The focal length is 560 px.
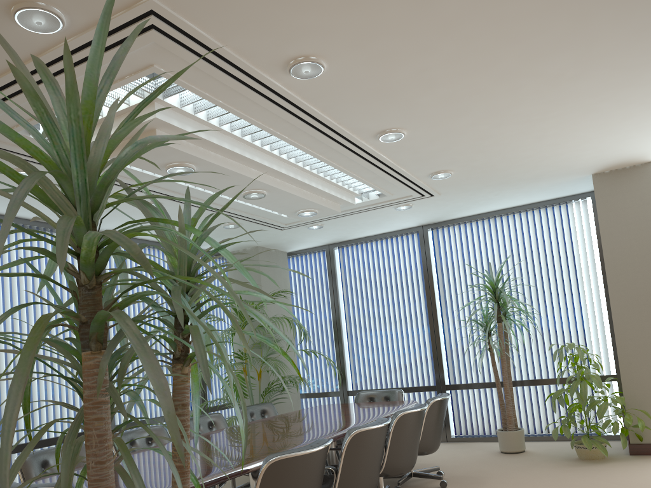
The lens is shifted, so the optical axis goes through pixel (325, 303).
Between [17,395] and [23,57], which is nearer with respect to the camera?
[17,395]

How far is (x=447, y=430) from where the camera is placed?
7692 mm

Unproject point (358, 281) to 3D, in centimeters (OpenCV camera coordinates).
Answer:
(50, -34, 853)

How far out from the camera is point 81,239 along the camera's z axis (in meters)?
1.03

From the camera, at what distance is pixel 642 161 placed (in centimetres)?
587

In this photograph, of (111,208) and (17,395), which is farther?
(111,208)

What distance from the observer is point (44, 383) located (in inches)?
232

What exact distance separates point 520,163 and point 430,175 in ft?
2.88

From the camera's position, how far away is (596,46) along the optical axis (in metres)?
3.37

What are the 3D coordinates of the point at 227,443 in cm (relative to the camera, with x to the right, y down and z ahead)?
(-76, 108, 431)

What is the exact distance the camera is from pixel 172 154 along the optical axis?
394 centimetres

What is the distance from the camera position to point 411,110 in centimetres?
403

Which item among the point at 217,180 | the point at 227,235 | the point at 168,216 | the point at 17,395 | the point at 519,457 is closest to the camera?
the point at 17,395

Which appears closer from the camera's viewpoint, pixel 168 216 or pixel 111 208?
pixel 168 216

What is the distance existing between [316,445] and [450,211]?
485 centimetres

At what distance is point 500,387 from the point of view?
22.1 ft

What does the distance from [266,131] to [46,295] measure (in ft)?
11.1

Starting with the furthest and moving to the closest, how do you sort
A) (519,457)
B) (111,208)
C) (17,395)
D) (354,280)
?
(354,280) → (519,457) → (111,208) → (17,395)

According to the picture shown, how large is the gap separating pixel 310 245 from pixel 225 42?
570cm

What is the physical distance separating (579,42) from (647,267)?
3388 millimetres

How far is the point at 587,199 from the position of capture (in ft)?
23.2

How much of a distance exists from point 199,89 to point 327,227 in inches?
163

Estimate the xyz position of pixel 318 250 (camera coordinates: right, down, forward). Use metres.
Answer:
(-0.11, -0.83, 8.77)
